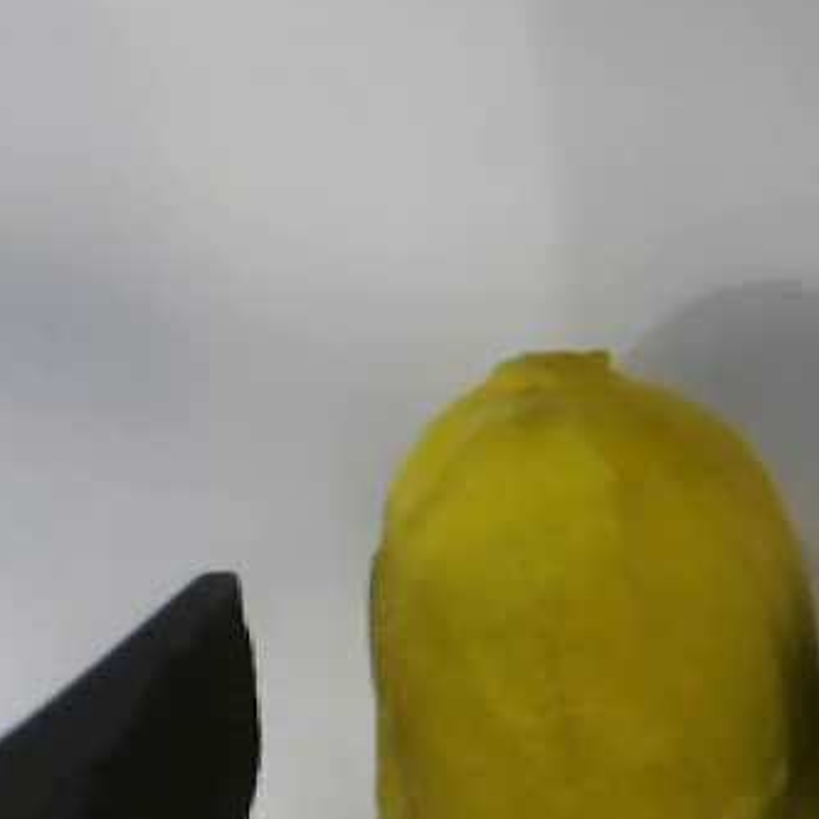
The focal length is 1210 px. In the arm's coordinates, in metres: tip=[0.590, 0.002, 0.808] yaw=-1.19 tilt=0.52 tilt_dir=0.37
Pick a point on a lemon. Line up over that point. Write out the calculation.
Lemon: pixel (610, 798)
Going straight down, the gripper lands at: (559, 651)
Gap right in the picture ~ 0.004 m
Gap up in the picture ~ -0.010 m
Picture right, in the arm's axes = (cos(yaw), sin(yaw)) = (cos(-1.19), sin(-1.19)) = (0.372, -0.928)
Picture up, in the arm's axes = (-sin(yaw), cos(yaw)) = (0.928, 0.372)
Move = gap right * picture right + gap up * picture up = 0.004 * (0.372, -0.928) + (-0.010) * (0.928, 0.372) = (-0.008, -0.007) m
Goal = tip + move = (0.590, 0.002) + (-0.008, -0.007) = (0.582, -0.005) m
Length of the move = sqrt((-0.008)**2 + (-0.007)**2) = 0.011 m
Lined up before moving (within 0.02 m)? 0.011 < 0.02, so yes
